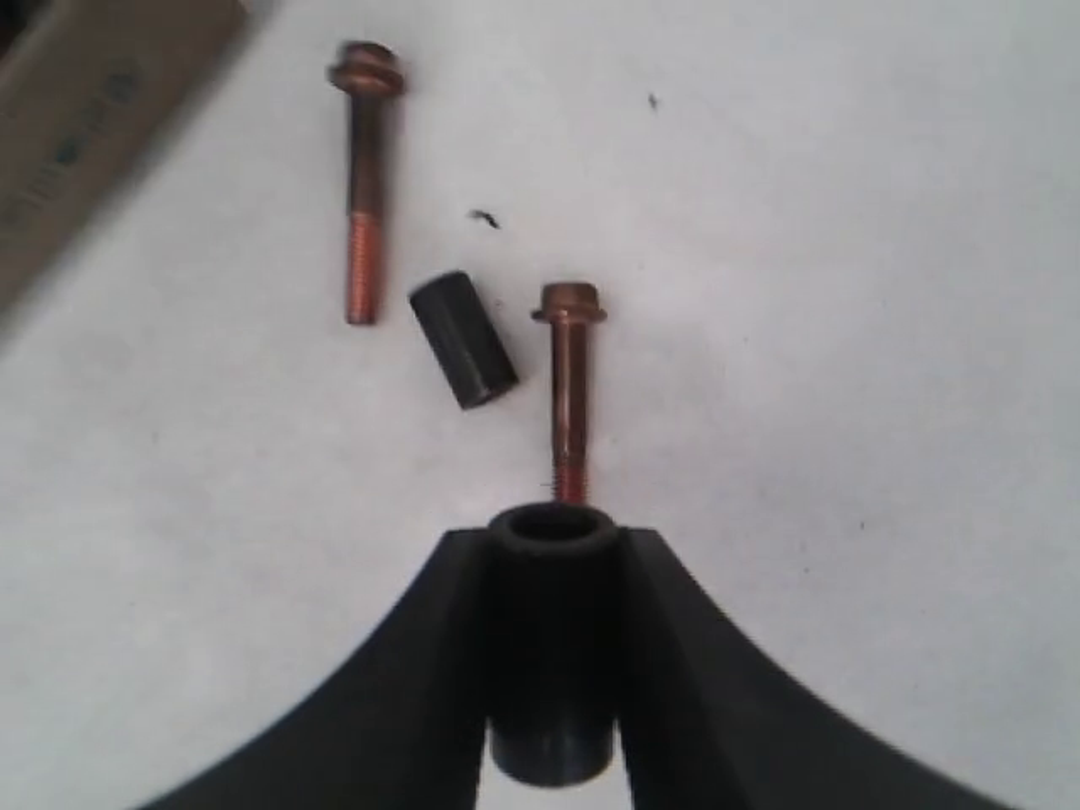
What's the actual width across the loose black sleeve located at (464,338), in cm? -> 1.7cm
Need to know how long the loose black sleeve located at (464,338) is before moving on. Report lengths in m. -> 0.034m
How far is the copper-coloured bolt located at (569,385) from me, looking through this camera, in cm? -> 21.0cm
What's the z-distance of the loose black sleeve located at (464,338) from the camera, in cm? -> 21.0cm
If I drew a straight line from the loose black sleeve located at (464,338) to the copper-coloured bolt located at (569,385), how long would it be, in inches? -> 1.1in
